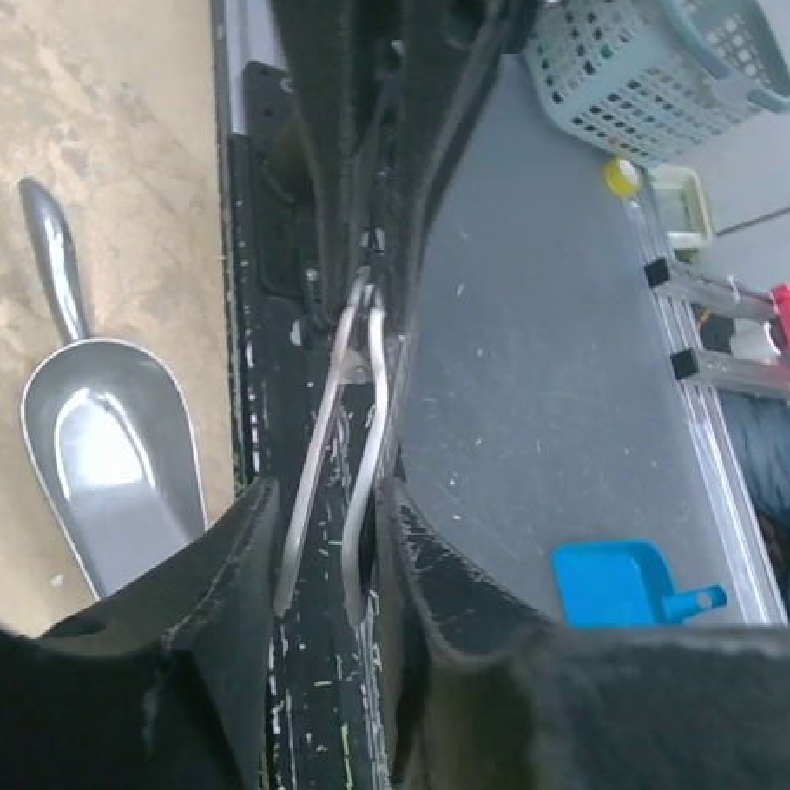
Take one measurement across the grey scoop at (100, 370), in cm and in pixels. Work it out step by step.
True size ≈ 6.4 cm
Edge pixels: (22, 407), (143, 350)
Apparent size = √((143 − 22)² + (407 − 350)²) = 134 px
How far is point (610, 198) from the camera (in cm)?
79.2
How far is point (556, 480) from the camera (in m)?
0.560
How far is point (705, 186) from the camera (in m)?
2.490
